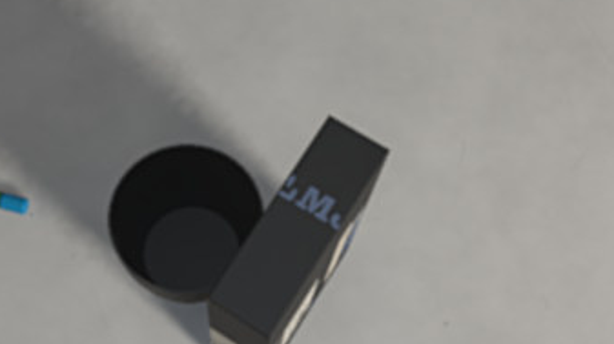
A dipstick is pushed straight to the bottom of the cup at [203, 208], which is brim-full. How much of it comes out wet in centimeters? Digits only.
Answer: 6
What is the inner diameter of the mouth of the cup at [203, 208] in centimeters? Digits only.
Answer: 7
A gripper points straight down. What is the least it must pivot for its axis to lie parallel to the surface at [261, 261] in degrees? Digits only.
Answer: 90
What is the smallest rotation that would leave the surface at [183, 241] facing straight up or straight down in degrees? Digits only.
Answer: 0
